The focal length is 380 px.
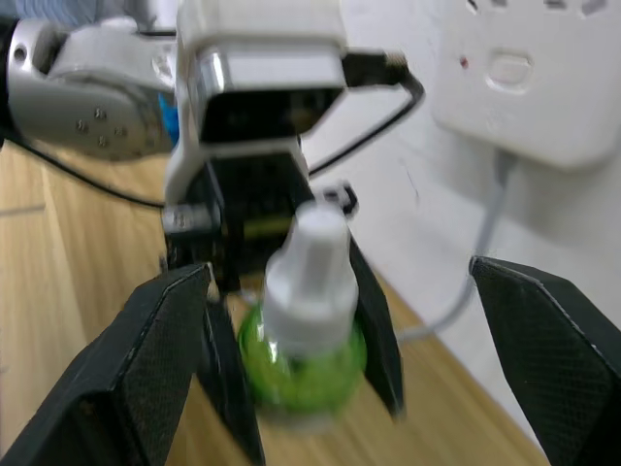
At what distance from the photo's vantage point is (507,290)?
8.5cm

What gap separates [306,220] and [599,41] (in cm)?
14.7

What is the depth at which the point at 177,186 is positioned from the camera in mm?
153

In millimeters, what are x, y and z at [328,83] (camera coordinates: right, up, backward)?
(5, 42, -106)

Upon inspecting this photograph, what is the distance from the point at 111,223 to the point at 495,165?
1.057ft

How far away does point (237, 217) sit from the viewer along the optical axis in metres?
0.129

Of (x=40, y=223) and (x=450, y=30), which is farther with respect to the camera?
(x=40, y=223)

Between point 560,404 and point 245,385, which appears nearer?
point 560,404

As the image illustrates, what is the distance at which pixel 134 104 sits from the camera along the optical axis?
183 mm

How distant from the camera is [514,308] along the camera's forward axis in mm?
82

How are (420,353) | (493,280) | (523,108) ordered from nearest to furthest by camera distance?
(493,280)
(523,108)
(420,353)

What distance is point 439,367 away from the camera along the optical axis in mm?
283

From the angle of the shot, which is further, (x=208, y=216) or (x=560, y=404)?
(x=208, y=216)

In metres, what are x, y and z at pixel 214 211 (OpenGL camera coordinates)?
(-0.034, 0.008, -0.133)

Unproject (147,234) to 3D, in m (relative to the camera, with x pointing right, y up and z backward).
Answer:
(-0.150, -0.002, -0.344)

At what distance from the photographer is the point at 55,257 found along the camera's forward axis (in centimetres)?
31.4

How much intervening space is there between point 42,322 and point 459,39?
328mm

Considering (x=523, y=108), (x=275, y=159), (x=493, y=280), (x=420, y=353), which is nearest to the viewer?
(x=493, y=280)

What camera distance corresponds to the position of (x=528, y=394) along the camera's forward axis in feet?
0.251

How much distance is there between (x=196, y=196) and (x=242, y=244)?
0.031 m

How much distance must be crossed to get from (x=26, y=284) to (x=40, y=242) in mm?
47

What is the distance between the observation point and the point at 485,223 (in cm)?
24.5

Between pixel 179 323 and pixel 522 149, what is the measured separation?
7.37 inches
